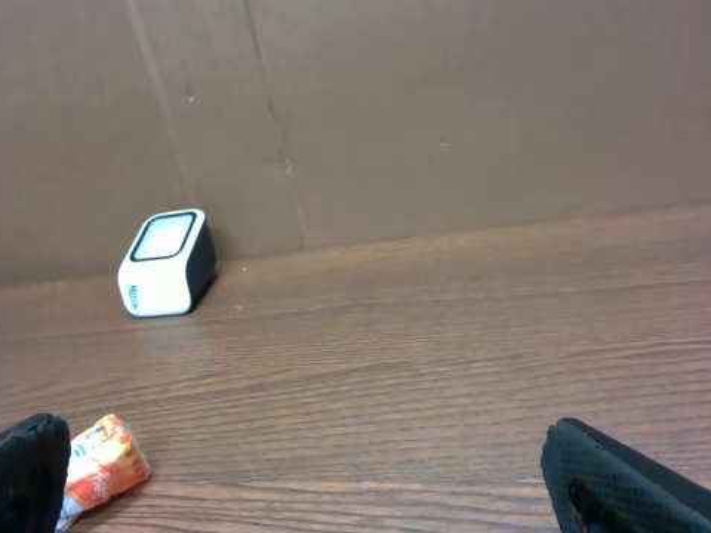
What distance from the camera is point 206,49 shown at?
0.56 meters

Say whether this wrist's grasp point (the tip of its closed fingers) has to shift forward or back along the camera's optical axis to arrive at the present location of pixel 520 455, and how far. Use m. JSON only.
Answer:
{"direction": "forward", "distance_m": 0.214}

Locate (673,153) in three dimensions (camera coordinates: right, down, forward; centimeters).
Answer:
(35.5, -12.7, 56.4)

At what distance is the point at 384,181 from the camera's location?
61.2 cm

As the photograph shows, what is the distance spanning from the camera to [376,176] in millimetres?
611

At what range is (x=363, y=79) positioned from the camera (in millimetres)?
557

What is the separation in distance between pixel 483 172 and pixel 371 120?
5.91 inches

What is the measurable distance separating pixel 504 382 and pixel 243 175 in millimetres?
420

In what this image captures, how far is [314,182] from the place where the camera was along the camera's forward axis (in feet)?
2.04

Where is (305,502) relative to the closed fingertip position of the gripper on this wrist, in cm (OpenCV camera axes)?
(-2.4, 11.4, 20.4)

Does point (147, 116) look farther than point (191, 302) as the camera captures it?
Yes

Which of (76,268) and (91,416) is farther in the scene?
(76,268)

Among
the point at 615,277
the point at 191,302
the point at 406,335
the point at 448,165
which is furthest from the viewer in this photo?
the point at 448,165

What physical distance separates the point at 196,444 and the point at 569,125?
0.51 m

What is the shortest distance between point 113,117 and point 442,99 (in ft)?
1.38

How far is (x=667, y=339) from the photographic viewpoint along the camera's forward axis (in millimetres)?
384

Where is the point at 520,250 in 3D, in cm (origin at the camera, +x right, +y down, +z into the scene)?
(18.3, -1.7, 55.2)

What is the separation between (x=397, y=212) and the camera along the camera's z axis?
62.9 centimetres

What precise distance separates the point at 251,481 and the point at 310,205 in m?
0.39

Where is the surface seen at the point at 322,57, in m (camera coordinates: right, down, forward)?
(-0.039, -0.242, 0.550)

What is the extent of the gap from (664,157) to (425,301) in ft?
1.08

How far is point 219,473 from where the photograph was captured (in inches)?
13.00

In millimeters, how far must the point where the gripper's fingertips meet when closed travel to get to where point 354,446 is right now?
258

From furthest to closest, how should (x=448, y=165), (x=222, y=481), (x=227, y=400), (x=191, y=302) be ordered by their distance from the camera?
1. (x=448, y=165)
2. (x=191, y=302)
3. (x=227, y=400)
4. (x=222, y=481)

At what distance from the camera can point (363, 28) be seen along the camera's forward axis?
533 mm

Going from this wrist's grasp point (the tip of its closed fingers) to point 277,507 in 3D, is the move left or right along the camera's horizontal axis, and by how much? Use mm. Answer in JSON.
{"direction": "left", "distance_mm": 41}

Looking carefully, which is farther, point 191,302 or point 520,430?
point 191,302
